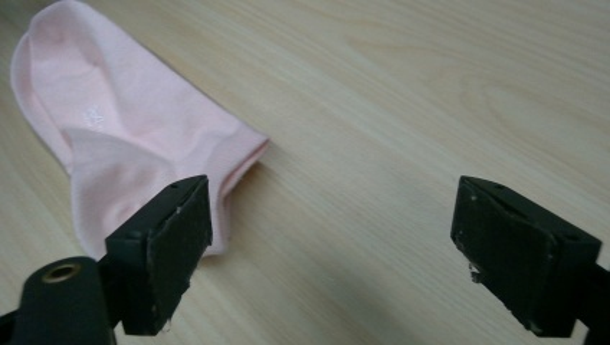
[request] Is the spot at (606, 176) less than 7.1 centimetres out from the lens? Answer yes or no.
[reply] No.
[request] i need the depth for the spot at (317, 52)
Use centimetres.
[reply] Approximately 20.7 centimetres.
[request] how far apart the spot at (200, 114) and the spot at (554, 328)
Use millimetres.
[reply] Approximately 170 millimetres.
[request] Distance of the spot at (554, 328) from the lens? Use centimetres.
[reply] Approximately 6.5 centimetres.
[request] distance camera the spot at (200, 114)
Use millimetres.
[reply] Approximately 176 millimetres.
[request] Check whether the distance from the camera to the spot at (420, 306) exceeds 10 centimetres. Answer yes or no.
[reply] Yes.
